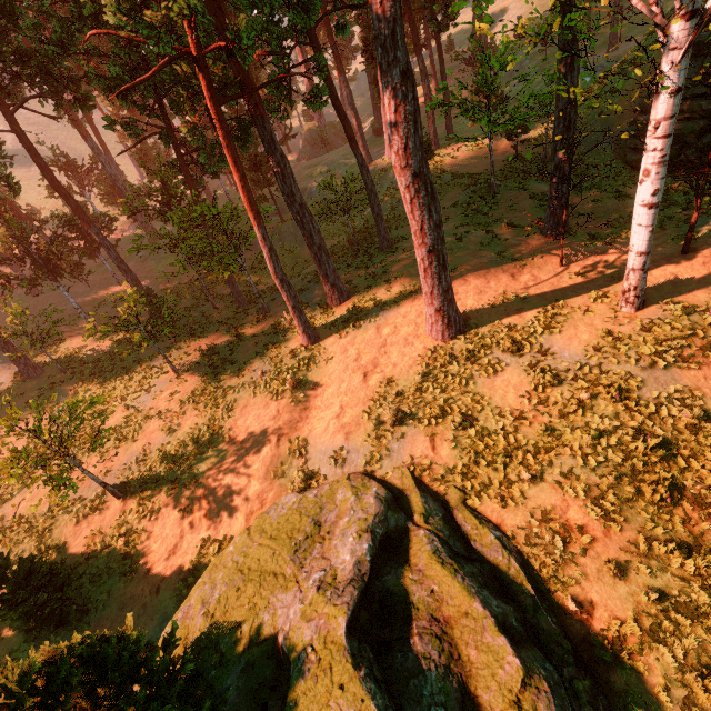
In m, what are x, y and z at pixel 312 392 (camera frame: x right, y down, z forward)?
(-1.88, 1.63, 15.59)

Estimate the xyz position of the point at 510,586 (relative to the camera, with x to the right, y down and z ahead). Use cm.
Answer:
(326, 486, 749)

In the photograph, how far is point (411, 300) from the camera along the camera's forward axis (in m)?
17.2

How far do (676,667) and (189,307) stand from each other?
30940 mm

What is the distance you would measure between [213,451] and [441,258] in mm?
11748

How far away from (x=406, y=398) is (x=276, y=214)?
32282mm

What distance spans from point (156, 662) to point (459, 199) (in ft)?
87.5

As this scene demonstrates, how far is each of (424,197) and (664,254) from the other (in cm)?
1087

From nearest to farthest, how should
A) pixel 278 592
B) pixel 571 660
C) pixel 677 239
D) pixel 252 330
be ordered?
pixel 571 660, pixel 278 592, pixel 677 239, pixel 252 330

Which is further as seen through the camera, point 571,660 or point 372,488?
point 372,488

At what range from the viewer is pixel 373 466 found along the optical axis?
11.6 meters

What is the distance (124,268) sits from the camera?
25.6m

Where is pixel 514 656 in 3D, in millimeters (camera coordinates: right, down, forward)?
(2493, 4699, 5559)

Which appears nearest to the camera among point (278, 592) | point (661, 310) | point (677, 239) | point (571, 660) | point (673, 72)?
point (571, 660)

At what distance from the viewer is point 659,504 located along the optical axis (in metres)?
8.50

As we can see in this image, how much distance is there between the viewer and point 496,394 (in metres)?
12.1

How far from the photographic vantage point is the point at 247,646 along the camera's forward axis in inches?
273

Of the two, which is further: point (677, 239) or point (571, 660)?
point (677, 239)

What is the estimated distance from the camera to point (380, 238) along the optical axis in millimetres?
22422

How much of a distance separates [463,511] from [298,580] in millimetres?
4527

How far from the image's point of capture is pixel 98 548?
43.2 feet

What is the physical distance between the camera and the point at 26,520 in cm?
1470
